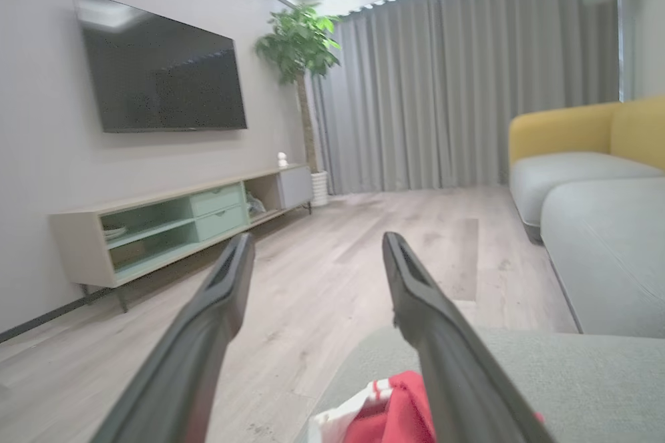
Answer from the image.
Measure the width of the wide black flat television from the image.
approx. 0.72 m
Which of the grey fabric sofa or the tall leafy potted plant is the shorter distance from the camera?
the grey fabric sofa
